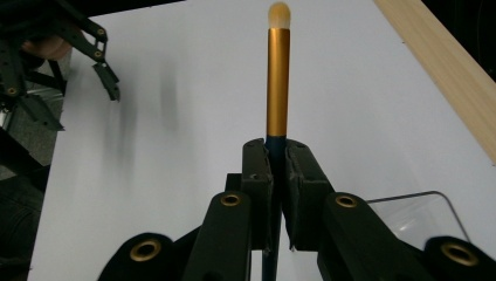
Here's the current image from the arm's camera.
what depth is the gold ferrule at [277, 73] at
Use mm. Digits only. 89
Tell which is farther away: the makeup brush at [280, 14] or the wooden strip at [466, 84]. wooden strip
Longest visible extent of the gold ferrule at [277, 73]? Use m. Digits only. 0.037
